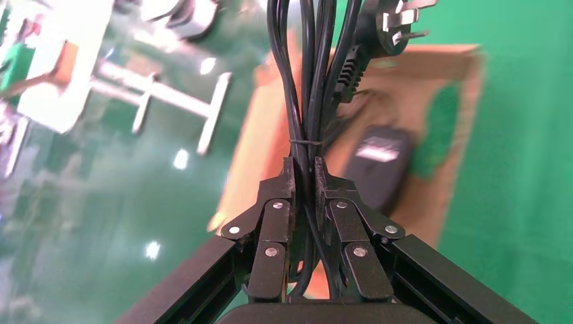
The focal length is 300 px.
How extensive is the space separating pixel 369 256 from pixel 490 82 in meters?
0.234

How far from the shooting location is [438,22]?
0.913ft

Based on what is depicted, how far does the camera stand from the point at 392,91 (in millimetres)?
290

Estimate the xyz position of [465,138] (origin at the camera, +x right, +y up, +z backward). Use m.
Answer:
(0.152, 0.023, -0.249)

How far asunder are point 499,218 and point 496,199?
0.58 inches

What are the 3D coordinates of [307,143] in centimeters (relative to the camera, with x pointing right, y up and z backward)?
(1.0, 1.1, -15.1)

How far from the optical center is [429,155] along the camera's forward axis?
26.2 centimetres

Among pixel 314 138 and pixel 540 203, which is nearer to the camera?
pixel 314 138

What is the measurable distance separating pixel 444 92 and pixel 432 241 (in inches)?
5.23

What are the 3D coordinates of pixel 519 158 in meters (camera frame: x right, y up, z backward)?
(0.182, 0.005, -0.227)

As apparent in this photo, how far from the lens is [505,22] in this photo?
24.8cm

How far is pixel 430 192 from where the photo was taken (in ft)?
0.840

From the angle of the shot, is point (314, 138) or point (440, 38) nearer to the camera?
point (314, 138)

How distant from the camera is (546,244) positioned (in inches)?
8.31

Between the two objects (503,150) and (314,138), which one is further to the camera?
(503,150)

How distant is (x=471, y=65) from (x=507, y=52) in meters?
0.030

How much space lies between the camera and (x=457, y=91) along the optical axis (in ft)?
0.848

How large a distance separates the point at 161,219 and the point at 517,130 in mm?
464

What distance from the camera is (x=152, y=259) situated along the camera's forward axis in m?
0.465

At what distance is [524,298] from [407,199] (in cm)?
10.7

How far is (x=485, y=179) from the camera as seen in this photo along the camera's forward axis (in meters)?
0.237
